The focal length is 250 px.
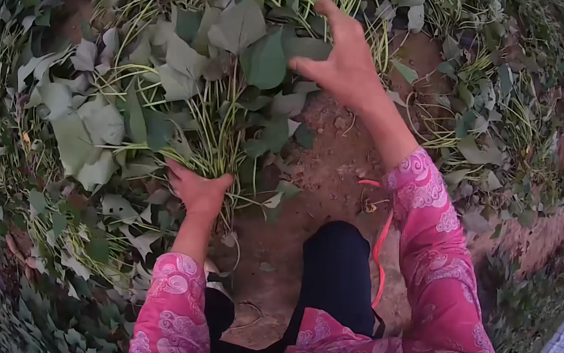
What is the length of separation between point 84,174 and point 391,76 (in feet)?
2.119

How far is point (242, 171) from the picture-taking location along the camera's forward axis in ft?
1.463

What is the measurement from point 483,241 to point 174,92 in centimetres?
103.4

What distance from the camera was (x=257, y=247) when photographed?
60.9cm

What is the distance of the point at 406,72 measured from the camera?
36.8 cm

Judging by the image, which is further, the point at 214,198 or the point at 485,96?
the point at 485,96

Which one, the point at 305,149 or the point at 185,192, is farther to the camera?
the point at 305,149

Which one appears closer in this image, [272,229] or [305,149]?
[305,149]

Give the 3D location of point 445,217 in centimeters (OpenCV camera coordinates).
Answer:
(19.6, 4.8, 24.2)

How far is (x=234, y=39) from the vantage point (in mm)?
270

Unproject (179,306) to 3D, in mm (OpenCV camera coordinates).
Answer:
(-116, 150, 237)

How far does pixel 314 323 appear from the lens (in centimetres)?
40.7

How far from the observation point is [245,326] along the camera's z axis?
0.669 meters

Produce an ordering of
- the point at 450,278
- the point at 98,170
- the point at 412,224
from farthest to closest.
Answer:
the point at 98,170
the point at 412,224
the point at 450,278

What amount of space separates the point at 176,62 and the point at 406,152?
1.087ft

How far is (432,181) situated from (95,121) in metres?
0.484

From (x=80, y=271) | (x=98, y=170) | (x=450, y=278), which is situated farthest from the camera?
(x=80, y=271)

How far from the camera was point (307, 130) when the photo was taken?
50.2cm

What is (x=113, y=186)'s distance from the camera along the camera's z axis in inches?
17.02

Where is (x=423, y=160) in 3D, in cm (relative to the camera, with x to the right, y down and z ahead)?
(16.3, -1.8, 24.9)

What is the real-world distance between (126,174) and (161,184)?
8.8 cm

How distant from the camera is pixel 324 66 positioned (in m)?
0.255

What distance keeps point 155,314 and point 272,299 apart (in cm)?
52.1
